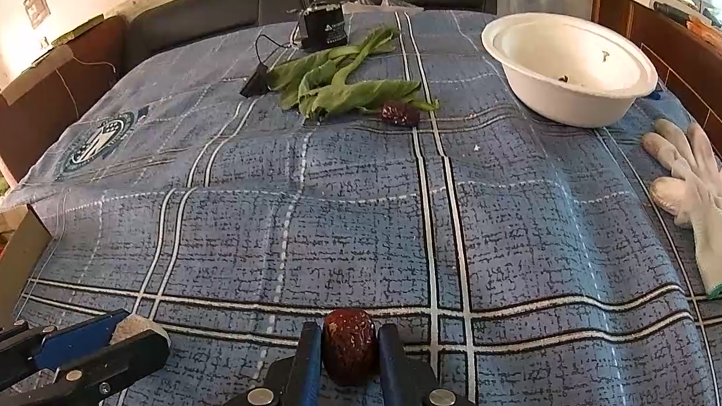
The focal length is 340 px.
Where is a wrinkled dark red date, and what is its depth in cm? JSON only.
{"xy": [349, 350], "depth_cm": 11.3}
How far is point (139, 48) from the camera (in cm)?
120.1
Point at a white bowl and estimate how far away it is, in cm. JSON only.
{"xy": [574, 71], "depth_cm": 22.5}
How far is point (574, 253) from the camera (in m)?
0.135
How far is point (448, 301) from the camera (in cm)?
13.7
